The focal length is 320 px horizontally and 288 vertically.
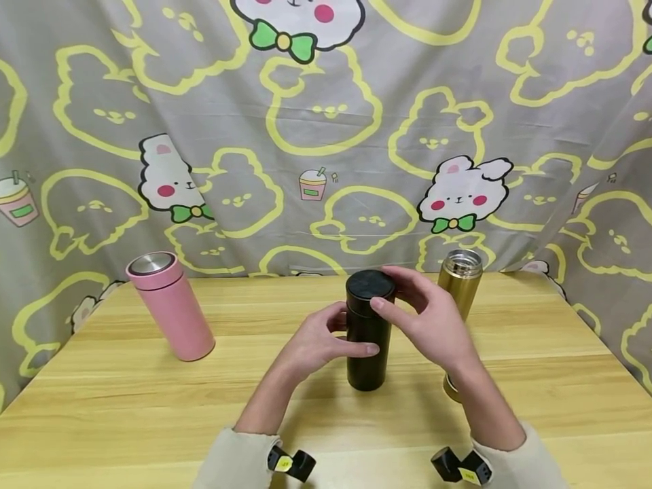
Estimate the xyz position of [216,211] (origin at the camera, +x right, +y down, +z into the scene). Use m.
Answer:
(-0.210, -0.070, 0.647)

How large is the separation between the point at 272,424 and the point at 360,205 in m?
0.46

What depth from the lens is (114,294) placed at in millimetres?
742

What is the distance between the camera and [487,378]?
299mm

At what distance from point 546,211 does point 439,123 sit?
318 mm

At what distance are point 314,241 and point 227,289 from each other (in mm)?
220

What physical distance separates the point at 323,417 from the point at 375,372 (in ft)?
0.35

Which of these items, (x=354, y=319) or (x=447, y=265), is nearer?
(x=354, y=319)

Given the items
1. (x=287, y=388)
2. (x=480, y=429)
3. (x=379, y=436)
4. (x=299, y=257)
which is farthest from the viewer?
(x=299, y=257)

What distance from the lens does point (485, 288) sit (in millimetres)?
695

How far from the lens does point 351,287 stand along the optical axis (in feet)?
1.62

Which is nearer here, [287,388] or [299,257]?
[287,388]

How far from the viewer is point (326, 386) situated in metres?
0.52

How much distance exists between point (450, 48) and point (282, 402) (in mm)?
636

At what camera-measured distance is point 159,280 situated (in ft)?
1.56

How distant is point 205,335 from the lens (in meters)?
0.58

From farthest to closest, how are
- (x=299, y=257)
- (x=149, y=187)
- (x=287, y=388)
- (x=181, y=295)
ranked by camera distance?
(x=299, y=257)
(x=149, y=187)
(x=181, y=295)
(x=287, y=388)

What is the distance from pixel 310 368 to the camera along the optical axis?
1.326 feet

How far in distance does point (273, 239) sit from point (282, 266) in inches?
3.20

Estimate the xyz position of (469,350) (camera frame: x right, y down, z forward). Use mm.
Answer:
(146, 120, 306)

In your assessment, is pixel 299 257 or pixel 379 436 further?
pixel 299 257

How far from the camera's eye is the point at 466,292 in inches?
19.16

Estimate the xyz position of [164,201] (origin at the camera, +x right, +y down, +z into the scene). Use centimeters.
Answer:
(-31.2, -9.2, 66.3)
